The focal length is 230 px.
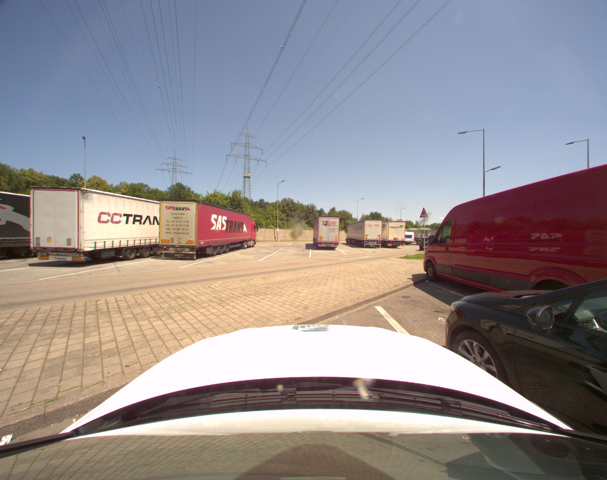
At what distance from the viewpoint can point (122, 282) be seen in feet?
26.2

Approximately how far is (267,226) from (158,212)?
35461 mm

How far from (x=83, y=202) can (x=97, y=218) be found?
1.05m

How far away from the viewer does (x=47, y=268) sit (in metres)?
11.4

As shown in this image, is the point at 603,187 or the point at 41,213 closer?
the point at 603,187

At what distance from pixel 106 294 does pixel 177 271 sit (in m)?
4.72

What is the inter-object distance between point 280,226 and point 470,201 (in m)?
48.1

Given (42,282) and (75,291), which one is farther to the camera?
(42,282)

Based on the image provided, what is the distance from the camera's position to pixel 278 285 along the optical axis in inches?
266

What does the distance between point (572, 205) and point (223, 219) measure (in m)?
19.6

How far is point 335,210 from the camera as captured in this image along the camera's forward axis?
70.4 meters

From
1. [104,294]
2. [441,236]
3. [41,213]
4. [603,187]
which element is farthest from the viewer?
[41,213]

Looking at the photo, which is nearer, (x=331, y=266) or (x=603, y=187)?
(x=603, y=187)

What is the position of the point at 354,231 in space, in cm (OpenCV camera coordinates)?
(805, -113, 3907)

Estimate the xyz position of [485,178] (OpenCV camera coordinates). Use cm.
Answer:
(1776, -598, 2272)

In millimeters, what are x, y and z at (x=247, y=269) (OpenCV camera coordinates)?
(-2965, 1503, 11216)

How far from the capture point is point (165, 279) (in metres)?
8.65

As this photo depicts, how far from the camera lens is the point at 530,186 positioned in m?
4.23

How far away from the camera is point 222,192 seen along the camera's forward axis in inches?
1790

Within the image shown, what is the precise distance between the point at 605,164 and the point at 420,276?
5.78m

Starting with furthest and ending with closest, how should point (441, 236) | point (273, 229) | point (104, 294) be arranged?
point (273, 229), point (441, 236), point (104, 294)

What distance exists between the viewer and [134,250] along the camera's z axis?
48.7 ft

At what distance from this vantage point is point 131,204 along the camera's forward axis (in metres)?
14.5
